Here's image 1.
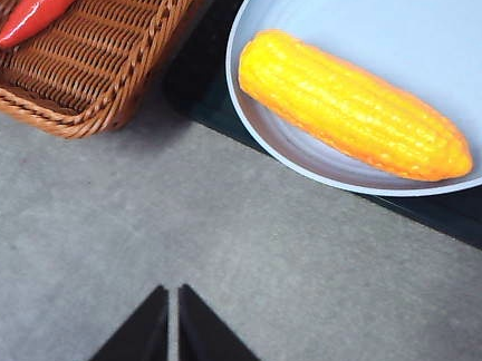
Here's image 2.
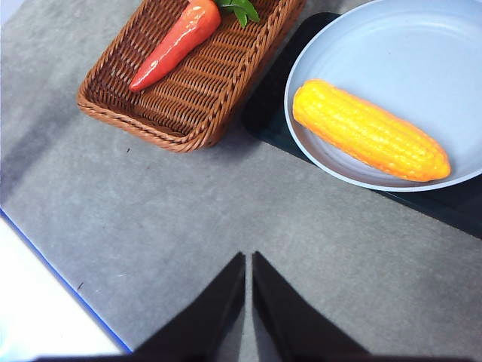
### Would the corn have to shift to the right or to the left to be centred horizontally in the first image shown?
left

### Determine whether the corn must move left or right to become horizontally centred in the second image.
left

